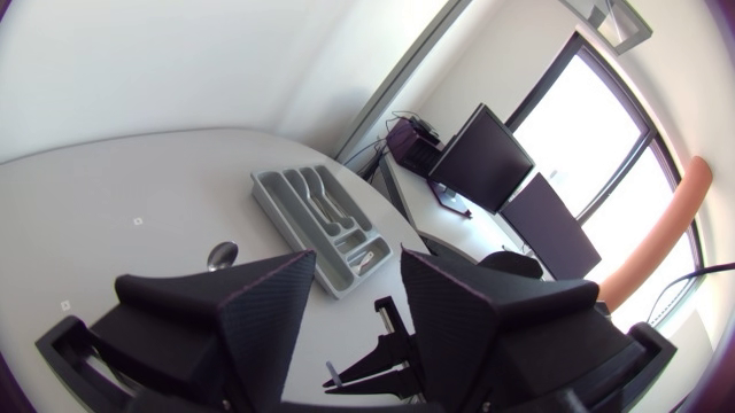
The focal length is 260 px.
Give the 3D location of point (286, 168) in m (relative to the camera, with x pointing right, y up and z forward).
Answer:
(-0.189, 0.051, 0.683)

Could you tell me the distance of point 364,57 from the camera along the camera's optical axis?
1.035 m

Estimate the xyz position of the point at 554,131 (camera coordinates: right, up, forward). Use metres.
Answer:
(1.687, 0.477, 1.724)

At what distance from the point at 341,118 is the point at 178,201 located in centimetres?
98.0

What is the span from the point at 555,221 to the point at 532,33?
1545 millimetres

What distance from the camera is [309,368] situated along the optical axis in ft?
1.234

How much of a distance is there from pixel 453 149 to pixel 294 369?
3.621 feet

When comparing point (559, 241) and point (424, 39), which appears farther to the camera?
point (559, 241)

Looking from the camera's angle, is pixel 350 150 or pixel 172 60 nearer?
pixel 172 60

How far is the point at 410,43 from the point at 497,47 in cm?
112.7

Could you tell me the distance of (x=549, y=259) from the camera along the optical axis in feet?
4.597

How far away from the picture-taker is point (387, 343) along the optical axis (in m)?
0.221

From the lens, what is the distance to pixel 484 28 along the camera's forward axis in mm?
1725

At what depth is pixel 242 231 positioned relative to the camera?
52.2 cm

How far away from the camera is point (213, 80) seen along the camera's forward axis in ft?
1.951

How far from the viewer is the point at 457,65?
1922 millimetres

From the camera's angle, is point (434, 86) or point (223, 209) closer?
point (223, 209)
